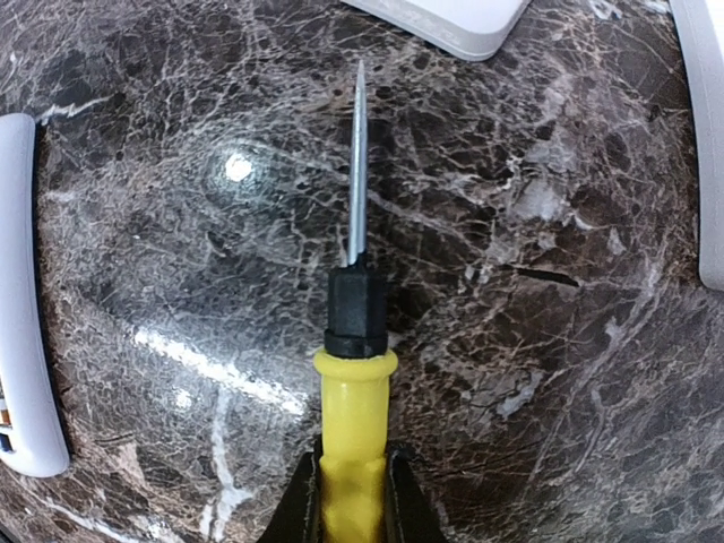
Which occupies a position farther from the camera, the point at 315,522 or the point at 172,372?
the point at 172,372

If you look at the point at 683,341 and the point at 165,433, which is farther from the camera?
the point at 165,433

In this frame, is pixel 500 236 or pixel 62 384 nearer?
pixel 500 236

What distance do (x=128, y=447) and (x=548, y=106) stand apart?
166mm

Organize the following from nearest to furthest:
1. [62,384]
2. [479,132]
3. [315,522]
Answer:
[315,522] → [479,132] → [62,384]

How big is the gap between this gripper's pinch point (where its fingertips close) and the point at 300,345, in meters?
0.036

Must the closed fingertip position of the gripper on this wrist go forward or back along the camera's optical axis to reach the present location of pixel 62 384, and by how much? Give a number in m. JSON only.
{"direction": "forward", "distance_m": 0.019}

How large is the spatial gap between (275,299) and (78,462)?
0.112 metres

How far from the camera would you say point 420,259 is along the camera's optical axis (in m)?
0.093

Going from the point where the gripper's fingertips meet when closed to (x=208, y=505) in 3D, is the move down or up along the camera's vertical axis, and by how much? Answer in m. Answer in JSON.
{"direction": "down", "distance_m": 0.024}

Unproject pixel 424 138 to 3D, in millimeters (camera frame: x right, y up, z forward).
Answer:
(18, 33, 91)

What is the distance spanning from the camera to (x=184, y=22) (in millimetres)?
100

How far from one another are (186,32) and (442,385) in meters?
0.130

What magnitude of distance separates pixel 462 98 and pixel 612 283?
62 millimetres

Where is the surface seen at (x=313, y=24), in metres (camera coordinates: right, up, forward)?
(-0.010, 0.070, 0.094)

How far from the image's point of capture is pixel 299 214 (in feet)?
0.317

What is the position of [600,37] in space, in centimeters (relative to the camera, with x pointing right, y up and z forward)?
(7.2, 6.8, 8.2)

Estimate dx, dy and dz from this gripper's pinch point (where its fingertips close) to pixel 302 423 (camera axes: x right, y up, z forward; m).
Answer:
(-0.013, 0.011, 0.005)

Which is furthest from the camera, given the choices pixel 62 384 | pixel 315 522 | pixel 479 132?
pixel 62 384

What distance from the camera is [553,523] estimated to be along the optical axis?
8.9cm

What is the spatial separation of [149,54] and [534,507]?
0.606 ft

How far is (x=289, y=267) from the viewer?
9.7 centimetres

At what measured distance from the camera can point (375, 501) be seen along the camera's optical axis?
0.079m

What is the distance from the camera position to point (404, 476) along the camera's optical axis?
78 millimetres

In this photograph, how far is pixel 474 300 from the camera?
0.299ft

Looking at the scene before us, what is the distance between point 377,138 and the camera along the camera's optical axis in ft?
0.305

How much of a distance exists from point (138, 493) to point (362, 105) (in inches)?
5.74
